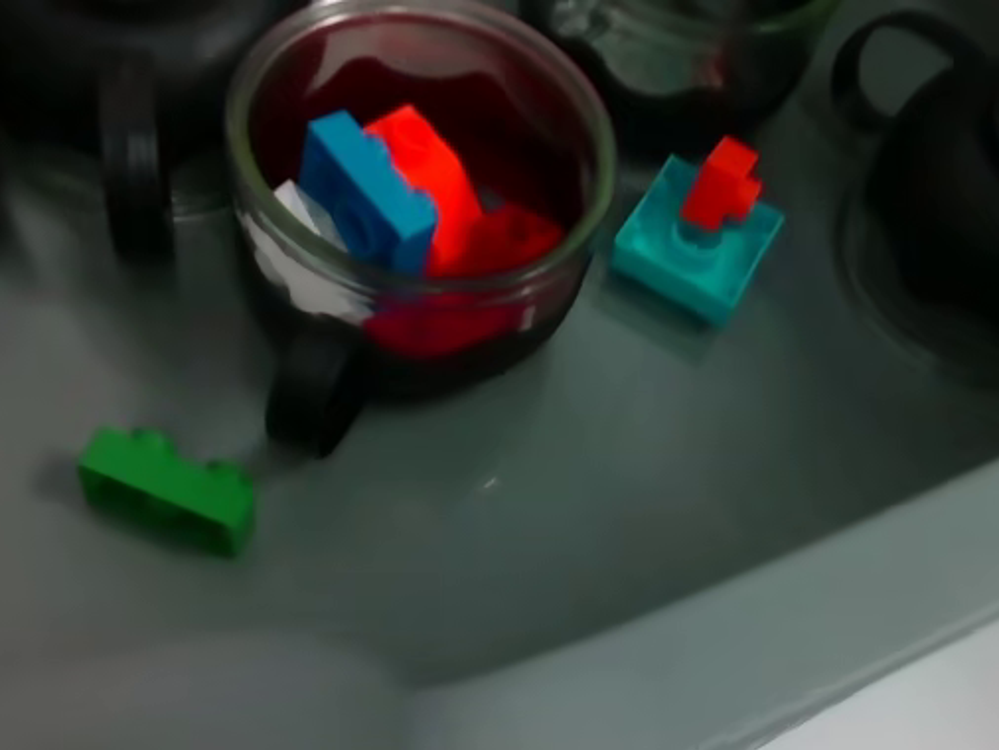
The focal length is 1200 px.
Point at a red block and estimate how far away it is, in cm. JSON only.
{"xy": [723, 196], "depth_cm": 27.5}
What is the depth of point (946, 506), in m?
0.092
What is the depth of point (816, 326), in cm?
29.3
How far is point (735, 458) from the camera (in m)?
0.272
